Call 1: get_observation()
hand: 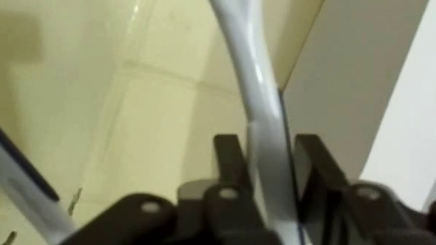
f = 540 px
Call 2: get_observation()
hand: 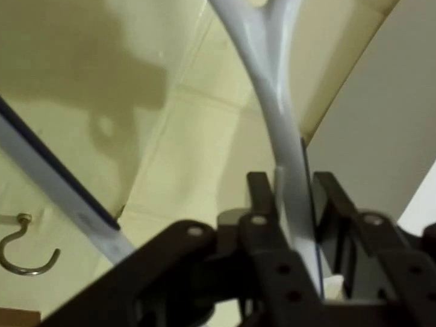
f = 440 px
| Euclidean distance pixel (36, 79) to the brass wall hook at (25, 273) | 86mm |
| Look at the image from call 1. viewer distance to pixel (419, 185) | 321mm |
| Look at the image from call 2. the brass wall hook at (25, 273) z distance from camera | 195mm |
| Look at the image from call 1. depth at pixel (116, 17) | 260mm |
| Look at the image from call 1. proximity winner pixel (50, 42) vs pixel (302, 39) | Pixel (50, 42) |
